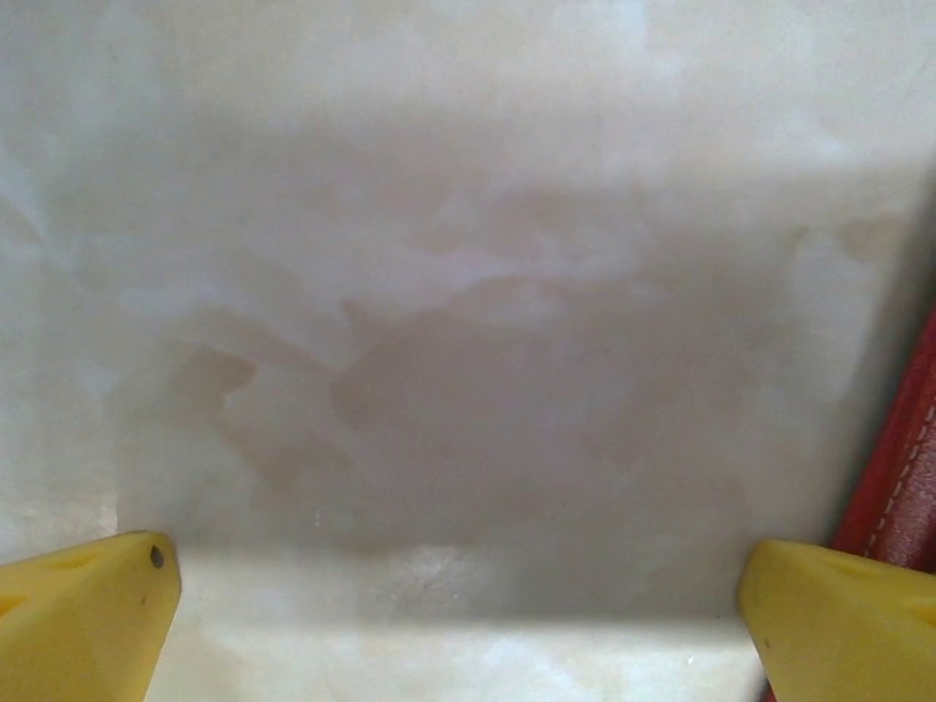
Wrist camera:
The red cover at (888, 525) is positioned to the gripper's right.
